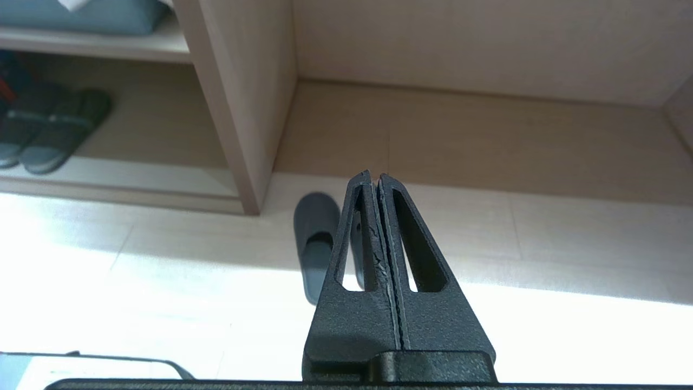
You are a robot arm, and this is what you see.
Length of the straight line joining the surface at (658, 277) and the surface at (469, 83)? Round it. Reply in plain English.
The estimated distance from the surface at (469, 83) to the surface at (658, 277) is 69 centimetres.
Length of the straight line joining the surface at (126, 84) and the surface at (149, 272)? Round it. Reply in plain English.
The estimated distance from the surface at (149, 272) to the surface at (126, 84) is 56 centimetres.
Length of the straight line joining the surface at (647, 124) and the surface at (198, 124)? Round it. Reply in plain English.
The estimated distance from the surface at (198, 124) to the surface at (647, 124) is 129 centimetres.
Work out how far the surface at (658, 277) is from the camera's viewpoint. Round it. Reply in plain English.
The distance from the camera to the surface at (658, 277) is 77 centimetres.
